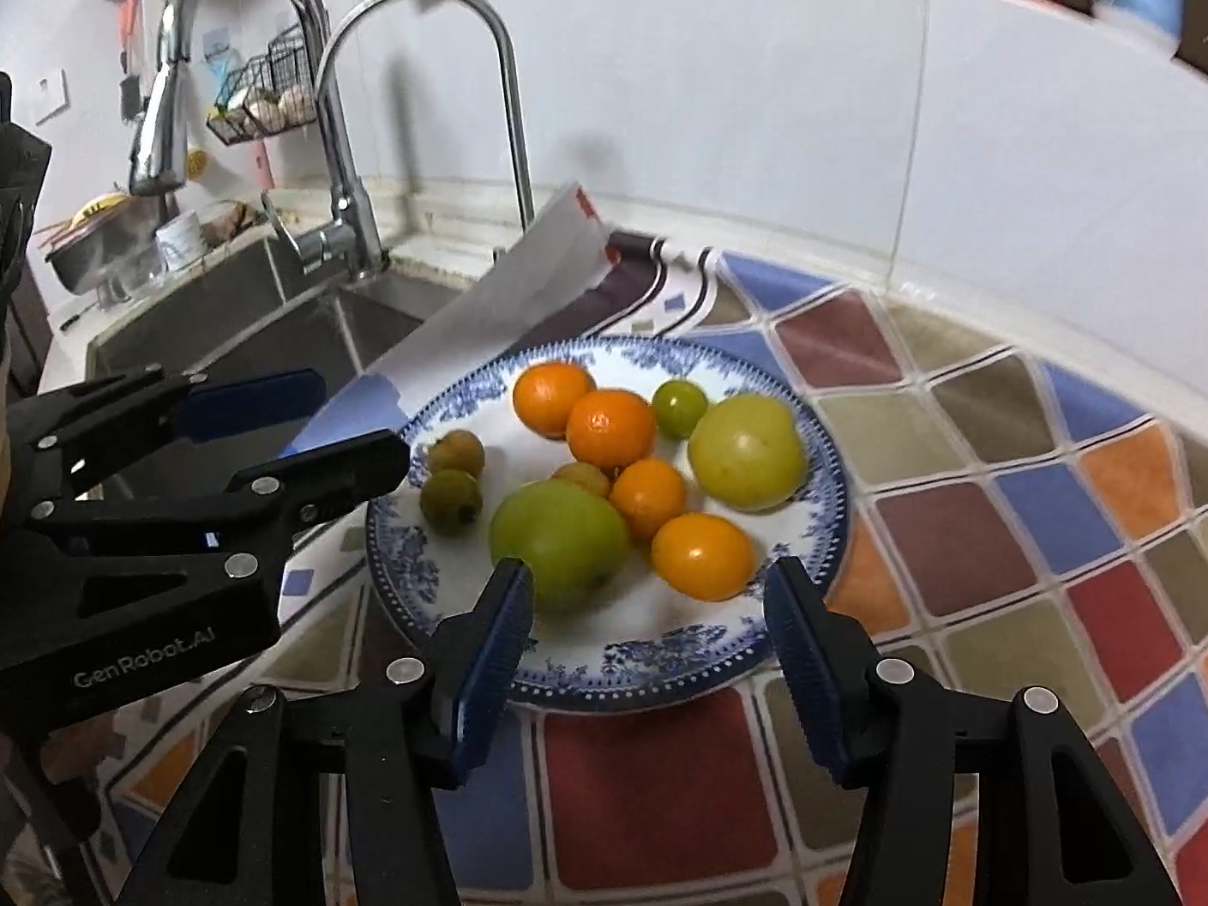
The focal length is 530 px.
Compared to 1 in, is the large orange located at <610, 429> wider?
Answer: yep
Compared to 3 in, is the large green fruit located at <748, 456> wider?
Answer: nope
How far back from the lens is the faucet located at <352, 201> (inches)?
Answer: 18 in
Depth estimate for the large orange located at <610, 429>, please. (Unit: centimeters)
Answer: 22 cm
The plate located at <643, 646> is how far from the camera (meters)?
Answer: 0.18 m
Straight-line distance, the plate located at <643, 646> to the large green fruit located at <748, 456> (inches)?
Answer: 3 in
